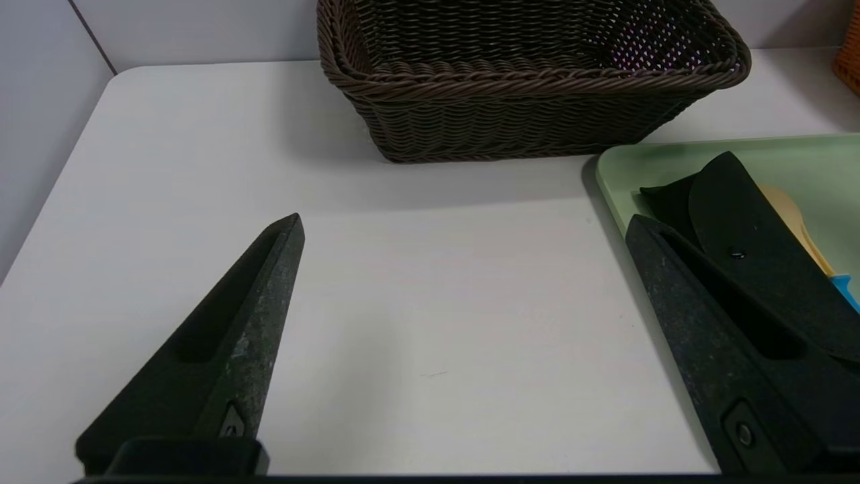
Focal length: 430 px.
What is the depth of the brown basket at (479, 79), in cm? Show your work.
True span ≈ 26.8 cm
Edge pixels: (330, 81), (741, 81)
Apparent span = 741 - 330 = 411 px
Depth = focal length · true span / apparent span = 430 · 26.8 / 411 = 28.0 cm
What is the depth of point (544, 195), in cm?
34.6
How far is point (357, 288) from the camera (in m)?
0.293
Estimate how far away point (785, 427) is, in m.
0.064
